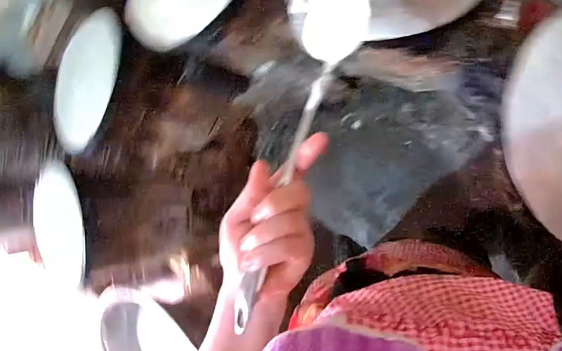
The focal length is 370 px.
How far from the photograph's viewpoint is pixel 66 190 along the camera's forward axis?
932 millimetres

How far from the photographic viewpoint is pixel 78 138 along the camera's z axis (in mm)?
953

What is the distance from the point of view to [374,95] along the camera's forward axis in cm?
132.1

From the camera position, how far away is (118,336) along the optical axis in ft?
3.61

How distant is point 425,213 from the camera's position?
1246 mm

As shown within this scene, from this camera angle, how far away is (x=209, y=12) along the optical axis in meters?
0.67

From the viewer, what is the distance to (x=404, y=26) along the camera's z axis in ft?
1.64

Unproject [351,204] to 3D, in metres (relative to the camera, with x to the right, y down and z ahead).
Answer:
(0.272, 0.114, 1.398)

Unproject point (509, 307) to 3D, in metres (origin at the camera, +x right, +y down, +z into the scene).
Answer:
(0.224, 0.142, 0.301)

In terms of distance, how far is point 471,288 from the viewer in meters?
0.34

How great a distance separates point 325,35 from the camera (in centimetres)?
36.4
